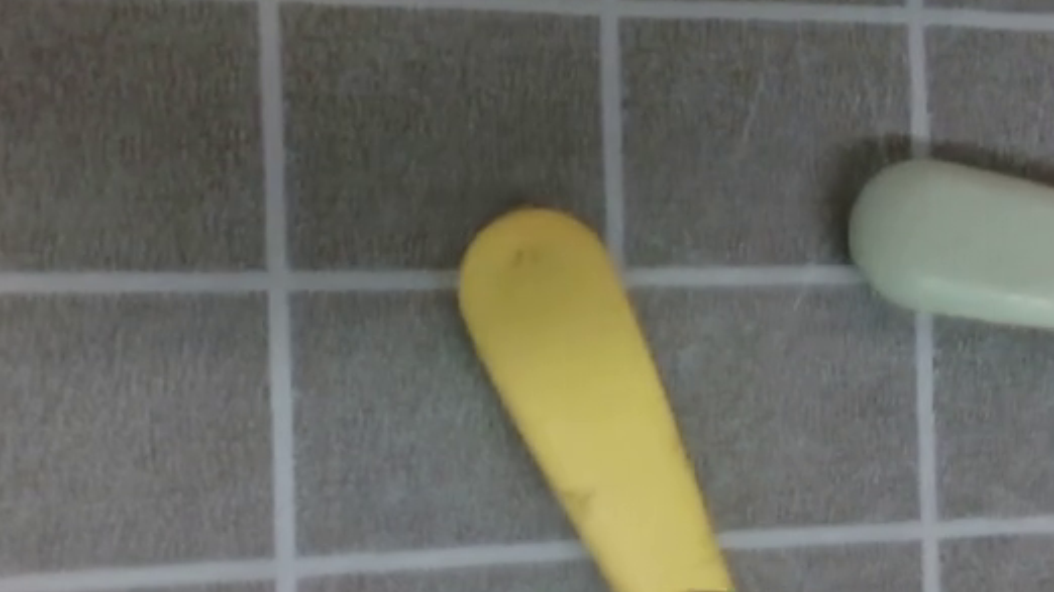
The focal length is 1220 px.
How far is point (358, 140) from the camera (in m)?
0.184
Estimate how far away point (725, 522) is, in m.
0.193
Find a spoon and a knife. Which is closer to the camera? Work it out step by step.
Spoon: pixel (1006, 251), depth ~ 19.8 cm
Knife: pixel (564, 362), depth ~ 17.6 cm
Compare the depths: 17.6 < 19.8
Closer to the camera: knife
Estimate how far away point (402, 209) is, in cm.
18.4
